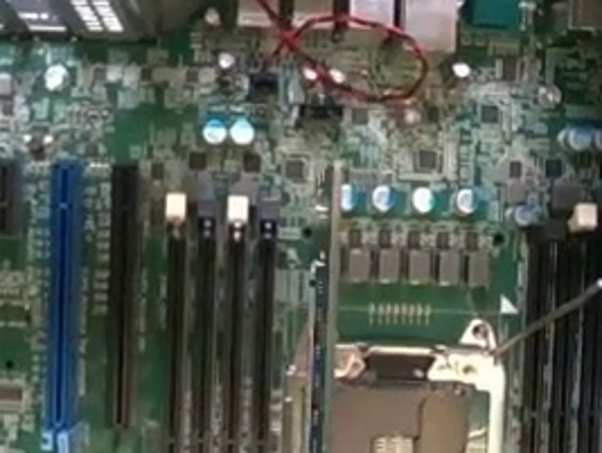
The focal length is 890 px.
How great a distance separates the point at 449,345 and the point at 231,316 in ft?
0.25

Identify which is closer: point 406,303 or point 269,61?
point 269,61

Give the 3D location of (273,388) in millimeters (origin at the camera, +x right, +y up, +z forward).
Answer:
(-10, -57, 309)

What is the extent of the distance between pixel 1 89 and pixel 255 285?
111 mm

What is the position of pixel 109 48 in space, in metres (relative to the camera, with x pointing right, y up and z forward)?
(-0.067, 0.061, 0.308)

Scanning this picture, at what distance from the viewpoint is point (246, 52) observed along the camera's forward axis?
31.1 cm

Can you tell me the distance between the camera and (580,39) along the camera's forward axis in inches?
12.47

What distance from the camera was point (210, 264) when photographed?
0.30 meters

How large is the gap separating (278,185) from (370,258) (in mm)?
41

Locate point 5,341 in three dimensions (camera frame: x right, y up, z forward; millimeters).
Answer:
(-103, -40, 302)

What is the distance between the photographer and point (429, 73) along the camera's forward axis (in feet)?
1.04

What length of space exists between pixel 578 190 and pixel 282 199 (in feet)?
0.34

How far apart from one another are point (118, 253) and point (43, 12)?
0.267 feet

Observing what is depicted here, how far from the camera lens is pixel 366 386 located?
310 millimetres

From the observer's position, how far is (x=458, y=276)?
313 millimetres

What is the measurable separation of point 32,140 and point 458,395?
0.17 m

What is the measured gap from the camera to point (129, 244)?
0.984ft

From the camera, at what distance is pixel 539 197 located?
0.32m

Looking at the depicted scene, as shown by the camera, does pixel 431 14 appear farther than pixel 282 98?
No

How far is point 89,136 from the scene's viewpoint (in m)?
0.31

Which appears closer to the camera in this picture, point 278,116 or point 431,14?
point 431,14
